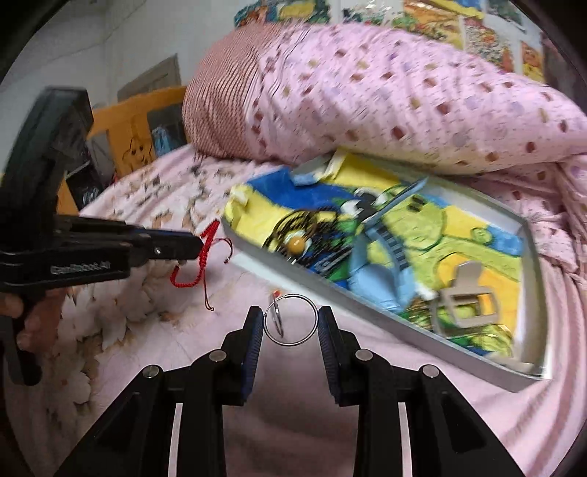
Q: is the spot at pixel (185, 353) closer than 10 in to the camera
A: Yes.
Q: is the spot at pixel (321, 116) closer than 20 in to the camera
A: Yes.
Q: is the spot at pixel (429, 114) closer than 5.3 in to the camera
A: No.
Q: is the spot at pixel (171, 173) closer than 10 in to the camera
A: No.
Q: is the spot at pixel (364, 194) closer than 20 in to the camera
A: Yes.
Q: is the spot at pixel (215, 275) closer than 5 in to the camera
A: No.
